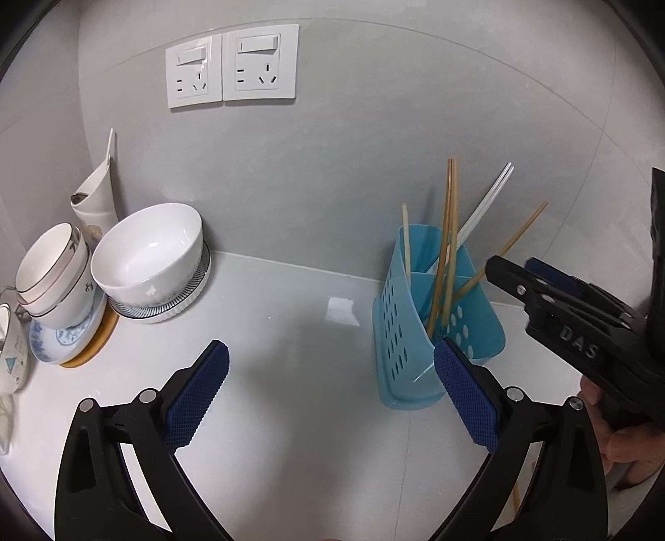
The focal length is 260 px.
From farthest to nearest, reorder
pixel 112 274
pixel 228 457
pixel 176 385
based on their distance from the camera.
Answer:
pixel 112 274 > pixel 228 457 > pixel 176 385

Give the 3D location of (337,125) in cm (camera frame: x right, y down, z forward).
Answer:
(0.8, -15.6, 23.9)

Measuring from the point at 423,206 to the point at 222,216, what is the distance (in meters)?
0.276

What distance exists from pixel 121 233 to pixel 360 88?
39.1 cm

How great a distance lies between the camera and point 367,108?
0.723ft

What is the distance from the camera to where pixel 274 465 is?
0.199 meters

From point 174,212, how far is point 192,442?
12.52 inches

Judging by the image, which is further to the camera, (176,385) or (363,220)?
(363,220)

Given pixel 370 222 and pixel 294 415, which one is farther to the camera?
pixel 370 222

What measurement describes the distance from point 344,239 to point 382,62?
0.228 meters

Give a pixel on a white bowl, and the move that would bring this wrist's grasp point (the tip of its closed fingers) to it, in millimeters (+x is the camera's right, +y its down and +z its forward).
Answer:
(150,254), offset (-290, -65, 209)

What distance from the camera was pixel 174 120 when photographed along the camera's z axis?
0.800 feet

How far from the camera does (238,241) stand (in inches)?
14.89

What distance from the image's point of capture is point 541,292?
0.377 feet

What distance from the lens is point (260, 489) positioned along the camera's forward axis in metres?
0.177

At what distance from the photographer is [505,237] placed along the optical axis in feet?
0.946

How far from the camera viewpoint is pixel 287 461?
0.203 metres

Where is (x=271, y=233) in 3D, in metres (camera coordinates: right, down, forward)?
(-0.083, -0.057, 0.357)
